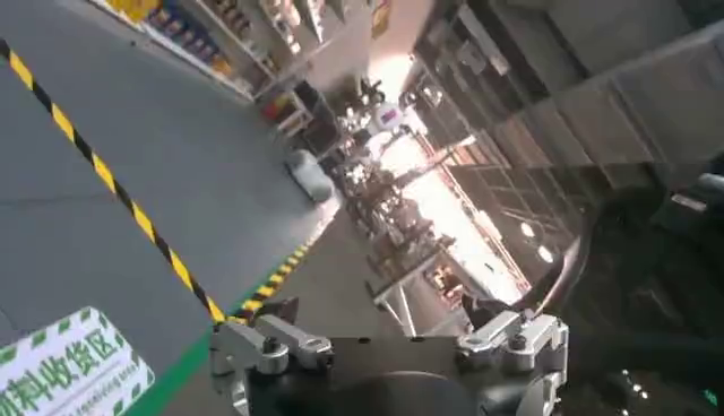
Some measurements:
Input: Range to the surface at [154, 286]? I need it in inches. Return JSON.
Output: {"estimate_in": 39.6}
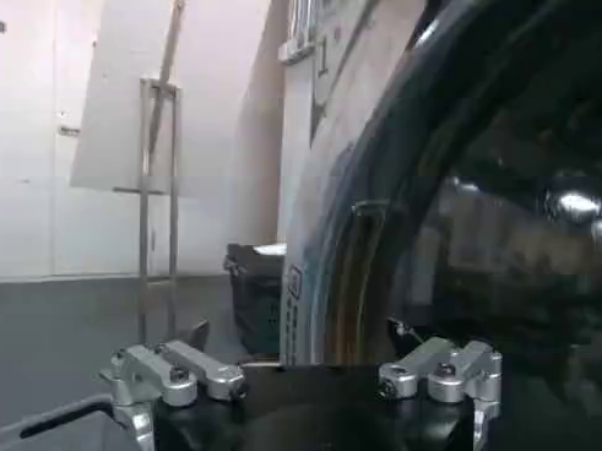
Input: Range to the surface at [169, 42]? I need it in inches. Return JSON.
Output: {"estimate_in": 54.4}
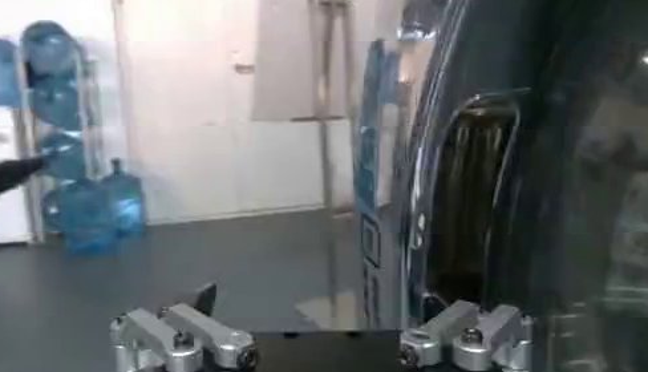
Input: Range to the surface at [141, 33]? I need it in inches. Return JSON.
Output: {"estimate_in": 117.9}
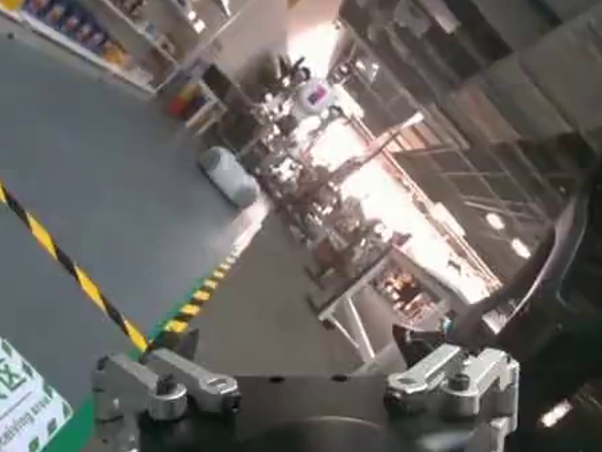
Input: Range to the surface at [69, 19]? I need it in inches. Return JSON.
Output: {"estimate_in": 101.1}
